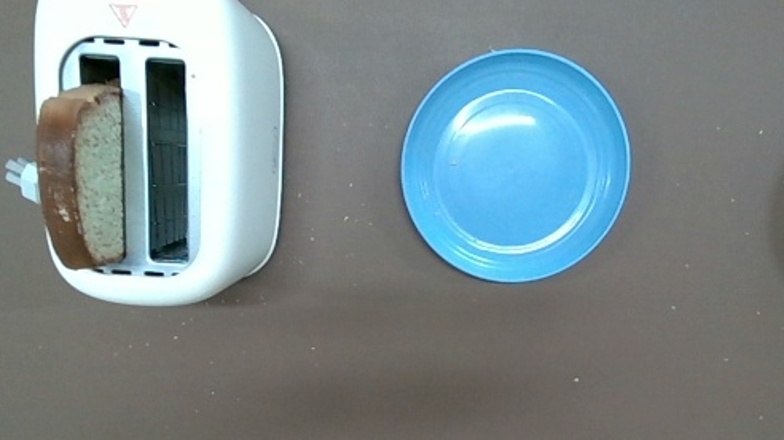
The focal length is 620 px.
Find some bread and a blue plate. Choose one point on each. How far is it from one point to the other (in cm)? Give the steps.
Bread: pixel (80, 133), depth ≈ 33.5 cm
Blue plate: pixel (515, 168), depth ≈ 54.8 cm
Difference in the image plane ≈ 27.7 cm
Depth difference = 54.8 - 33.5 = 21.3 cm
Distance = √(difference in the image plane² + depth difference²) = √(27.7² + 21.3²) = 34.9 cm
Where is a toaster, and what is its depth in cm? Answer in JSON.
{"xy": [147, 24], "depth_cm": 37.6}
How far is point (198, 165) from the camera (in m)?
0.39
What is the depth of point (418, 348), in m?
0.59
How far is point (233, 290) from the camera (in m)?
0.58
